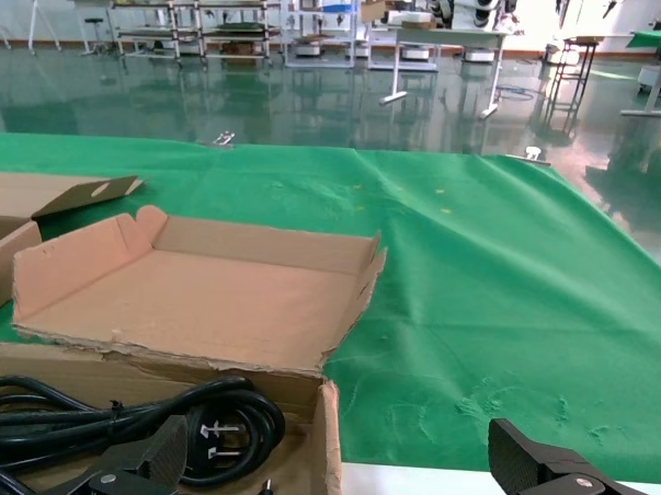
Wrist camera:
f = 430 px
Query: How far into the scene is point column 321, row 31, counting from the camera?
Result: 4.38 meters
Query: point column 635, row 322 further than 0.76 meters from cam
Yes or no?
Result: no
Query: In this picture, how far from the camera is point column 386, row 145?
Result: 2.65 meters
